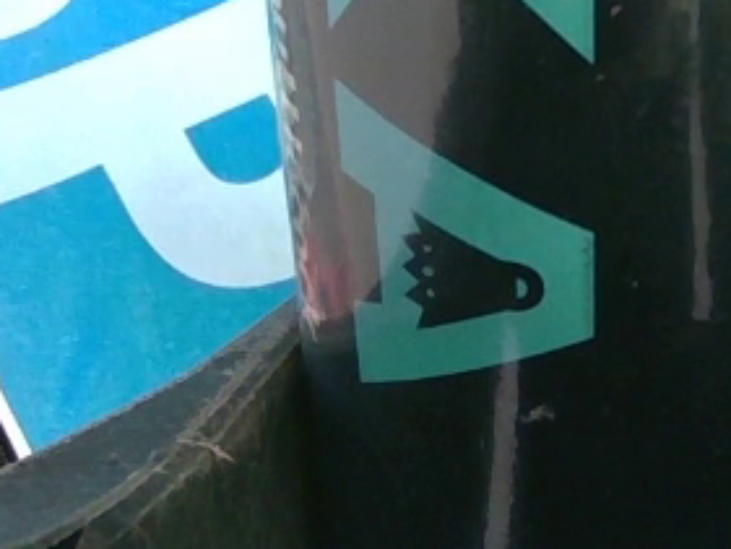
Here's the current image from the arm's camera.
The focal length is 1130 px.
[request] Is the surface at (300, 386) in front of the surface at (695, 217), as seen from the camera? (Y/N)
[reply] N
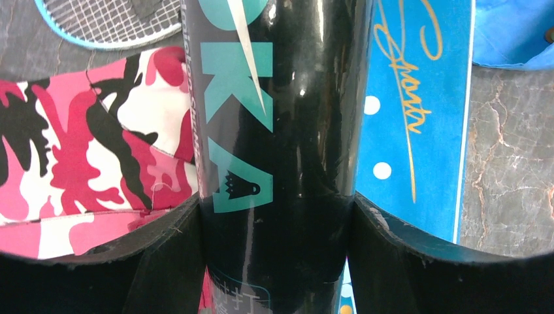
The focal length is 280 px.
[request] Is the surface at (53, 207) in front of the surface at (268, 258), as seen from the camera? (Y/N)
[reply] N
